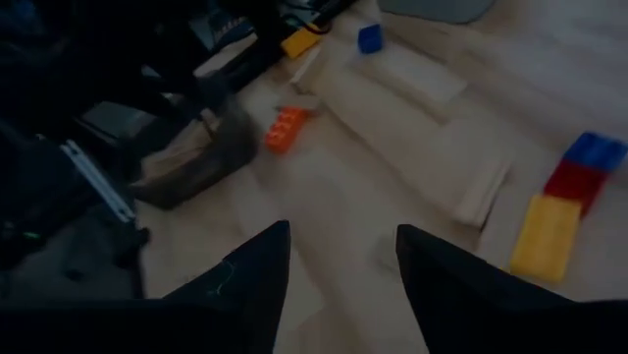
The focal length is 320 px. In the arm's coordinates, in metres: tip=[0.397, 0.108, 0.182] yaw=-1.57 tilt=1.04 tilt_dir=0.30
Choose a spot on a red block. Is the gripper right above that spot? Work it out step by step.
Red block: at (576, 181)
Spot straight below the gripper: (440, 327)
Offset right in the picture ≈ 0.125 m
Offset up in the picture ≈ 0.093 m
Picture right, in the arm's axes = (cos(yaw), sin(yaw)) = (cos(-1.57), sin(-1.57)) = (0.001, -1.000)
Picture up, in the arm's axes = (-sin(yaw), cos(yaw)) = (1.000, 0.001)
Move = offset right × picture right + offset up × picture up = 0.125 × (0.001, -1.000) + 0.093 × (1.000, 0.001) = (0.093, -0.125) m
New position = tip + move = (0.397, 0.108) + (0.093, -0.125) = (0.490, -0.017) m
Distance to move = √(0.093² + (-0.125)²) = 0.156 m
Lined up (within 0.02 m)? 0.156 ≥ 0.02, so no
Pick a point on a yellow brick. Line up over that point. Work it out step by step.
Yellow brick: at (540, 261)
Spot straight below the gripper: (440, 327)
Offset right in the picture ≈ 0.081 m
Offset up in the picture ≈ 0.037 m
Picture right, in the arm's axes = (cos(yaw), sin(yaw)) = (cos(-1.57), sin(-1.57)) = (0.001, -1.000)
Picture up, in the arm's axes = (-sin(yaw), cos(yaw)) = (1.000, 0.001)
Move = offset right × picture right + offset up × picture up = 0.081 × (0.001, -1.000) + 0.037 × (1.000, 0.001) = (0.037, -0.081) m
New position = tip + move = (0.397, 0.108) + (0.037, -0.081) = (0.434, 0.027) m
Distance to move = √(0.037² + (-0.081)²) = 0.089 m
Lined up before the move (within 0.02 m)? 0.089 ≥ 0.02, so no
